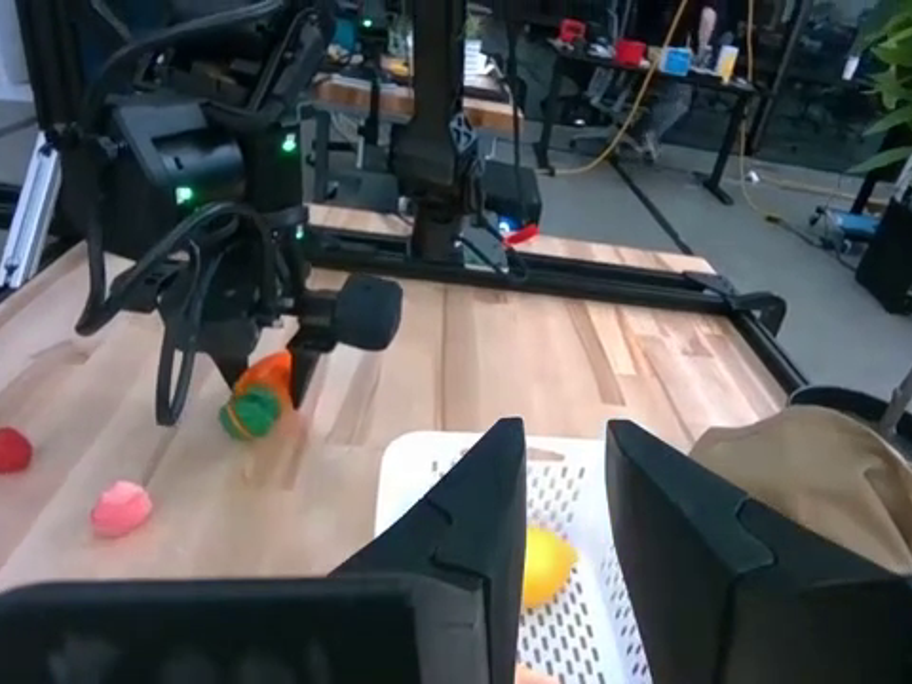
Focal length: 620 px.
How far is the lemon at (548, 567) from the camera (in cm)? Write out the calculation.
Actual size ≈ 3.7 cm
Endpoints: (545, 601), (552, 533)
Size in the image = √((552 - 545)² + (601 - 533)²) = 68 px
Distance from the camera = focal length · actual size / size in the image = 620 · 3.7 / 68 = 33.7 cm
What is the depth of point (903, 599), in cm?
4.0
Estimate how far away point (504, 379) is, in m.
0.556
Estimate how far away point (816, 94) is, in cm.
483.0
